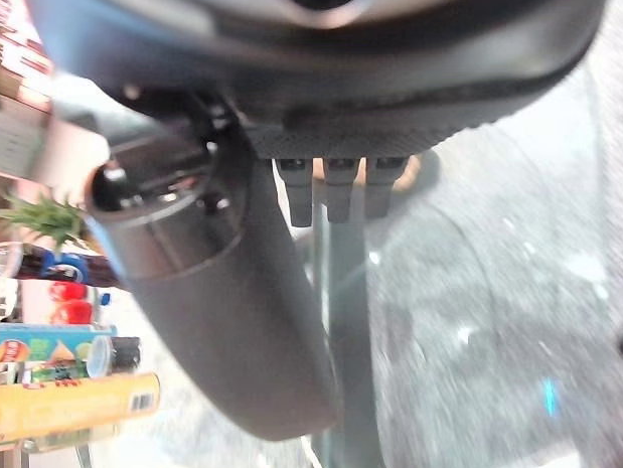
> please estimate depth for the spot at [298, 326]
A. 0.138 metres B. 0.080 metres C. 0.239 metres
B. 0.080 metres
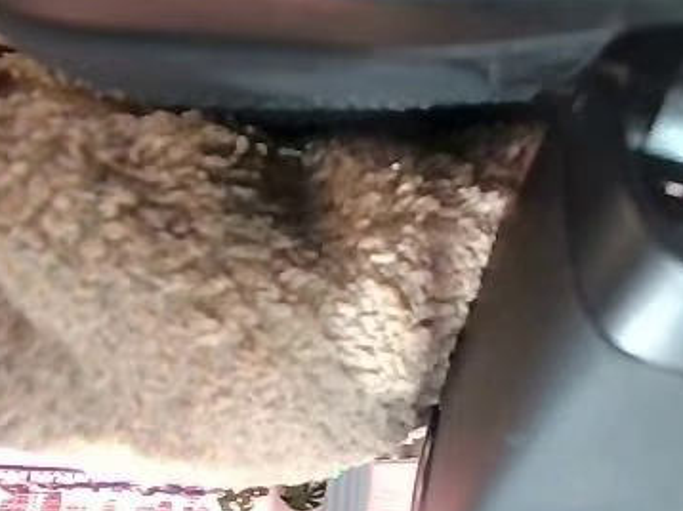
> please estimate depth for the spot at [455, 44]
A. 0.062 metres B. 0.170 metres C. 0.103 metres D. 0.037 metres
A. 0.062 metres
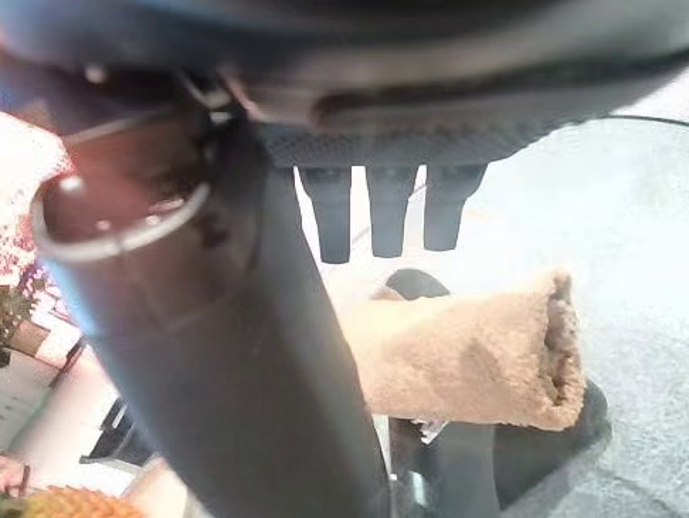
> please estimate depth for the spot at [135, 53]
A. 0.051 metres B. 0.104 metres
A. 0.051 metres
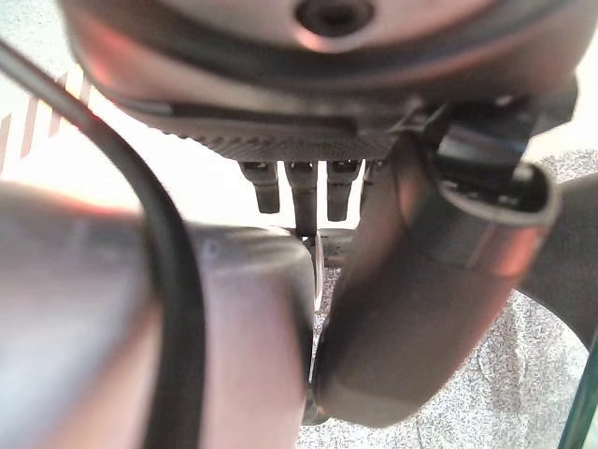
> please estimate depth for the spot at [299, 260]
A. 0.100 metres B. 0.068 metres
A. 0.100 metres
